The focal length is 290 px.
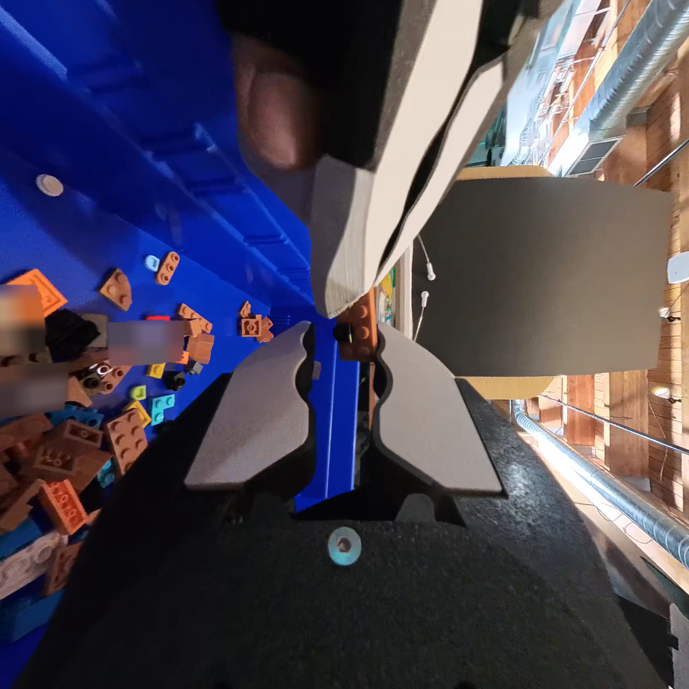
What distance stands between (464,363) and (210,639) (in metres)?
0.444

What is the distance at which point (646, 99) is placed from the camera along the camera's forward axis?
11.316ft

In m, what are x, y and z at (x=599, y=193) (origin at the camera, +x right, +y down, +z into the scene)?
(0.379, -0.224, 0.430)

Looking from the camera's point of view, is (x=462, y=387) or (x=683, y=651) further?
(x=683, y=651)

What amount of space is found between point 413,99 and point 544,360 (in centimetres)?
47.9

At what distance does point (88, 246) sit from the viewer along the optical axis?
140 millimetres

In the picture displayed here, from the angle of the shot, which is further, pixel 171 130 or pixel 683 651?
pixel 683 651

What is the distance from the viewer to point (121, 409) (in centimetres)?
16.0

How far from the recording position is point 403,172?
7.7 cm

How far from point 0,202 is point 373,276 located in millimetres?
145

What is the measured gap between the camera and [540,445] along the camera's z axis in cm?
479.7

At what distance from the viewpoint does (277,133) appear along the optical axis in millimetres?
69

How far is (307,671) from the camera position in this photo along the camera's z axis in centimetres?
3.8

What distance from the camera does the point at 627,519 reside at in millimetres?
2818

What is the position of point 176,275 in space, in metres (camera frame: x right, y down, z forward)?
(-0.111, -0.046, 0.192)

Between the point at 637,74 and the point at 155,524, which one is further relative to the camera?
the point at 637,74

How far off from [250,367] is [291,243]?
0.361 ft

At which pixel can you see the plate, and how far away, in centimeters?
(360,332), 11.1 centimeters
